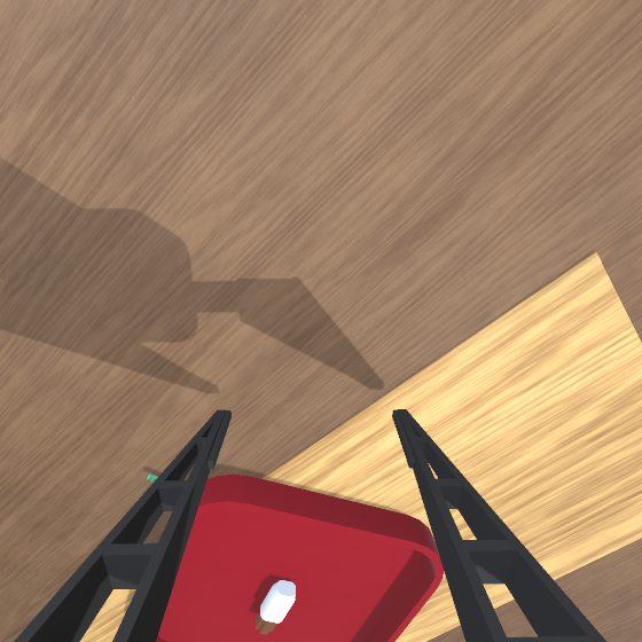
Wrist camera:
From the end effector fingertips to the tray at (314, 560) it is 123 mm.
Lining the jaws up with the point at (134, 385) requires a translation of 88 mm to the left and 10 mm up.
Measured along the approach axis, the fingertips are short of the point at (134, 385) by 11 mm.
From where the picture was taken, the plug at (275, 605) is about 226 mm away.
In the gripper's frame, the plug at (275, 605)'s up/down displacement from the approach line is 147 mm down.
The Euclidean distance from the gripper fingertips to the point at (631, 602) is 310 mm.
